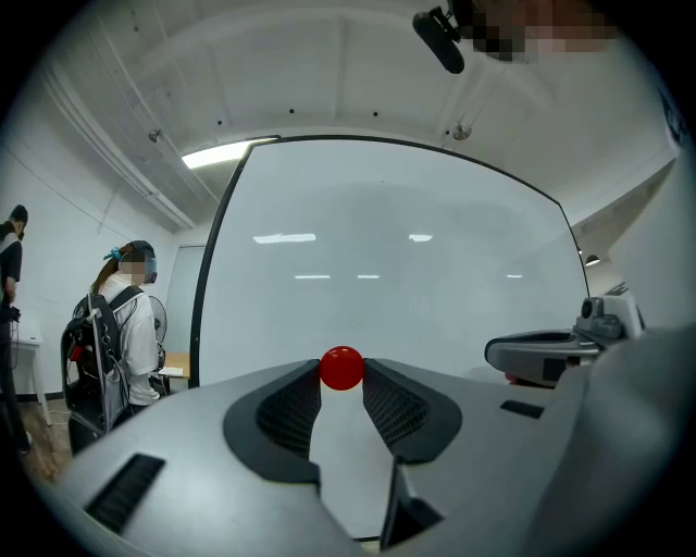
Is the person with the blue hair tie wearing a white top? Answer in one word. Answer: Yes
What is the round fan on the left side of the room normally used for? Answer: It is used to move air and keep people cool.
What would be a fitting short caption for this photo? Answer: Gripper facing a large whiteboard
Say the depth of the whiteboard at x=381, y=273. A rough figure will do. Answer: 223 mm
Let me know the depth of point x=342, y=417. A rough figure will do. Answer: 168 mm
point x=413, y=338 further from lens than point x=272, y=196
Yes or no? Answer: No
the depth at point x=500, y=264? A rough figure will do. Answer: 237 mm
